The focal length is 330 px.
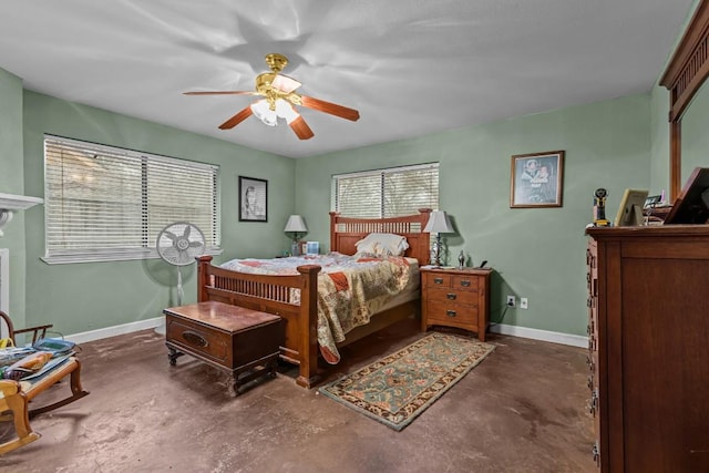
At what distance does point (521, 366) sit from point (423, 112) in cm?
253

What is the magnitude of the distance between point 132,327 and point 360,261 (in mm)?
2589

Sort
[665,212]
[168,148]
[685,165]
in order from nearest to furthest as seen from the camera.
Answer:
[665,212] < [685,165] < [168,148]

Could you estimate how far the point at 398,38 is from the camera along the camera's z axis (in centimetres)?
209

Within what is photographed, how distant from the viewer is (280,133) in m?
4.14

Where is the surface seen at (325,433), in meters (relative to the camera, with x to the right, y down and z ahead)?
(-0.16, 1.10, 1.84)

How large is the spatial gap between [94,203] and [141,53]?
1875 mm

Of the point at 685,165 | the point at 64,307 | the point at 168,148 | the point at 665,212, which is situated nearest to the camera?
the point at 665,212

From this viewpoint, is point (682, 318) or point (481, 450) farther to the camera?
point (481, 450)

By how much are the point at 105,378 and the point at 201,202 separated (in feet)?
7.73

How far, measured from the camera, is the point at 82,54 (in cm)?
234

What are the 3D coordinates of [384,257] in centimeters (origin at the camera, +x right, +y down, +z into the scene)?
(37, 25, 398)

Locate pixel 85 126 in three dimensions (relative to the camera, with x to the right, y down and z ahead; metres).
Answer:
(-2.66, -1.09, 3.29)

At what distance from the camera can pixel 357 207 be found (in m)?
4.89

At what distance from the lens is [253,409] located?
208 cm

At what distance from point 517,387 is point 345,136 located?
3.32 meters

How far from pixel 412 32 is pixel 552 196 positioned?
229 centimetres

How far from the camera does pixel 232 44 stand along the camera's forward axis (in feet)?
7.13

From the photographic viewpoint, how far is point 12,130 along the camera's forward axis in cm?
264

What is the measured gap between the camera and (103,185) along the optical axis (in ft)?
11.3

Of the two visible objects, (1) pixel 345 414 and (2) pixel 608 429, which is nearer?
(2) pixel 608 429

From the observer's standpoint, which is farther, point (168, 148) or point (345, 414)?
point (168, 148)

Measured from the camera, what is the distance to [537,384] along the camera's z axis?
2434mm
